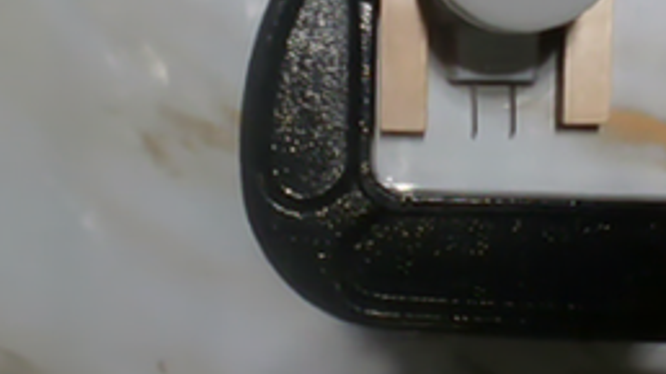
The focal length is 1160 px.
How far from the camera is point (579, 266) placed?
0.365 meters

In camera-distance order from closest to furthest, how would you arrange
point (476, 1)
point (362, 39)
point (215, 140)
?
point (476, 1) → point (362, 39) → point (215, 140)

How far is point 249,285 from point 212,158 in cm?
4.3

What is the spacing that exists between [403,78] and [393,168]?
37 millimetres

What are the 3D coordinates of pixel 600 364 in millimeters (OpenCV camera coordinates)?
(88, 59, 380)

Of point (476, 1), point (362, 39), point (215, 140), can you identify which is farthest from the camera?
point (215, 140)

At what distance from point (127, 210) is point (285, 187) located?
0.056 meters

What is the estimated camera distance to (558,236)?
1.198 feet

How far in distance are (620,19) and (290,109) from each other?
111 mm

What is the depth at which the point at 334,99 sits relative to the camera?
0.361 m

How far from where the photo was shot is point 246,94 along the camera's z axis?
36.4 cm

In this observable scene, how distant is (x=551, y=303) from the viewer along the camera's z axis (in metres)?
0.367

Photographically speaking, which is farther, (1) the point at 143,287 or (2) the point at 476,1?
(1) the point at 143,287

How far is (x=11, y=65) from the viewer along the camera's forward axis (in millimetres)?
386

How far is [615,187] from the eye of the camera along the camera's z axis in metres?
0.376

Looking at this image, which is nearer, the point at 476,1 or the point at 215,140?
the point at 476,1

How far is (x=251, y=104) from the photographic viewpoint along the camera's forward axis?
36.3 cm

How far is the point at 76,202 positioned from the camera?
388mm

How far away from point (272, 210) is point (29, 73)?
9.2cm

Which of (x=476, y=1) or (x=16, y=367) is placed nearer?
(x=476, y=1)

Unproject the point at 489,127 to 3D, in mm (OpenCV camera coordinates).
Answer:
(51, -19, 375)

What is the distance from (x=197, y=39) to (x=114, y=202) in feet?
0.194

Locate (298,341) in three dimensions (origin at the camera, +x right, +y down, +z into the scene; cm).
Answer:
(-1.1, 5.1, 38.7)
